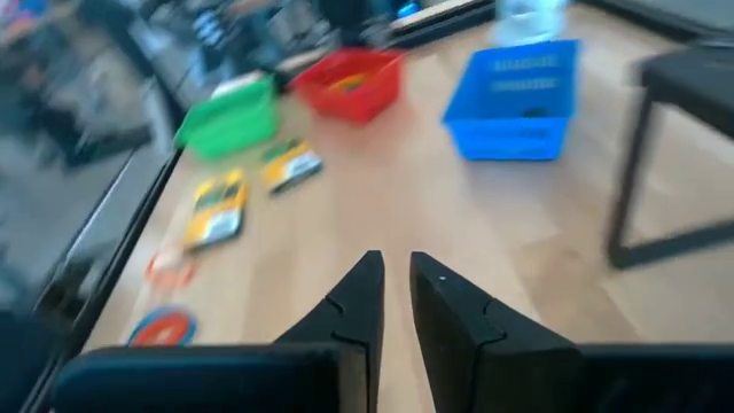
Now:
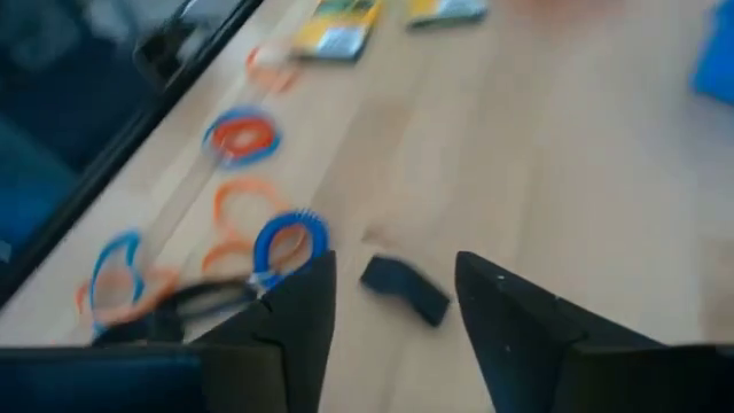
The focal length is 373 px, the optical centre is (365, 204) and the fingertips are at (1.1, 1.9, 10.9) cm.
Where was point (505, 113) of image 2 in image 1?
[359, 226]
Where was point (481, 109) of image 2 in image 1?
[342, 230]
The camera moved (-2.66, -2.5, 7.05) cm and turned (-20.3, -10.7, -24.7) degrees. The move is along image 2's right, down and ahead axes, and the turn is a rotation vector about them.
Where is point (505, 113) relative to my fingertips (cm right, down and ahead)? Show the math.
Match in image 1: (359, 226)
Lens distortion: small
With the camera's turn undone = (359, 226) rotated by (20.3, 10.7, 24.7) degrees = (449, 105)
Parallax in x = 449 - 505 = -56 px
Pixels from centre = 449 - 365 = 84 px
Depth = (focal length * move right - pixels from centre * move ahead) / parallax = (373 * (-2.66) - 84 * 7.05) / (-56) = (-992.18 - 592.2) / (-56) = -1584.38 / (-56) = 28.3 cm
Right of the camera = (x - centre x) * depth / focal length = (505 - 365) * 28.3 / 373 = 10.6 cm
Down from the camera = (y - centre y) * depth / focal length = (113 - 204) * 28.3 / 373 = -6.9 cm
Offset = (right, down, depth) - fingertips = (10.6, -6.9, 28.3) - (1.1, 1.9, 10.9) = (9.5, -8.8, 17.4) cm
Would closing now pinch that exact spot? no
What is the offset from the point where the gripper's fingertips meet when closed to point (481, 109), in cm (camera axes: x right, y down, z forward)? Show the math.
Match in image 1: (342, 230)
Lens distortion: small
With the camera's turn undone = (342, 230) rotated by (20.3, 10.7, 24.7) degrees = (431, 101)
Parallax in x = 431 - 481 = -50 px
Pixels from centre = 431 - 365 = 66 px
Depth = (focal length * move right - pixels from centre * move ahead) / parallax = (373 * (-2.66) - 66 * 7.05) / (-50) = (-992.18 - 465.3) / (-50) = -1457.48 / (-50) = 29.1 cm
Right of the camera = (x - centre x) * depth / focal length = (481 - 365) * 29.1 / 373 = 9.0 cm
Down from the camera = (y - centre y) * depth / focal length = (109 - 204) * 29.1 / 373 = -7.4 cm
Offset = (right, down, depth) - fingertips = (9.0, -7.4, 29.1) - (1.1, 1.9, 10.9) = (7.9, -9.3, 18.2) cm
Would closing now pinch that exact spot? no
